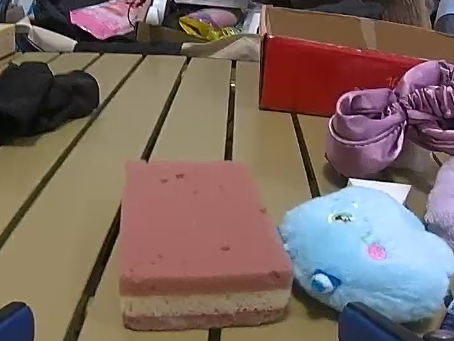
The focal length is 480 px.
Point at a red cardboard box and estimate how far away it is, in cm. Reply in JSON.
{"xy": [317, 55], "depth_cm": 41.5}
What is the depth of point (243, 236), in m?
0.209
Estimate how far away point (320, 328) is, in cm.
20.4
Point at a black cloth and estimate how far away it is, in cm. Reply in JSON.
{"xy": [29, 99], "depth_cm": 36.4}
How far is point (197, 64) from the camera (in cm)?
60.2
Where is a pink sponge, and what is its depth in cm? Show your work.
Position in the image: (203, 258)
Edges: (118, 245), (281, 245)
Size in pixels = 281 - 118 = 163 px
True size ≈ 7.0 cm
Depth = focal length × true size / size in pixels = 480 × 7.0 / 163 = 20.6 cm
